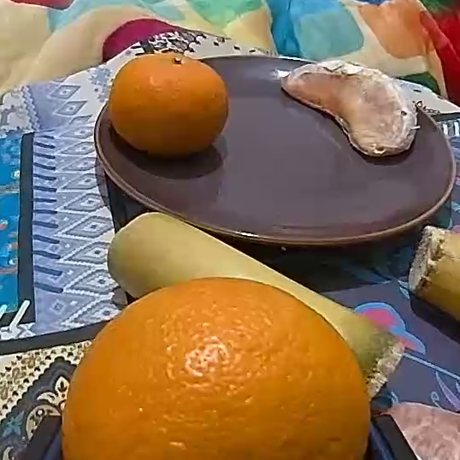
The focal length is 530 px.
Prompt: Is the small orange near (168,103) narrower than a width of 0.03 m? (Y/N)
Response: N

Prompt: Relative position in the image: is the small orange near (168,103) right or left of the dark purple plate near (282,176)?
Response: Left

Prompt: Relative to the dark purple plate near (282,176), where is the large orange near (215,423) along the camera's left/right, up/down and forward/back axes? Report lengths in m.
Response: Left: 0.033 m; down: 0.081 m; back: 0.184 m

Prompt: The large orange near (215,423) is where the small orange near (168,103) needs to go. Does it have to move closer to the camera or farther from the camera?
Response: Closer

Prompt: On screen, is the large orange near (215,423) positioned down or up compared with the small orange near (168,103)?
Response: Down

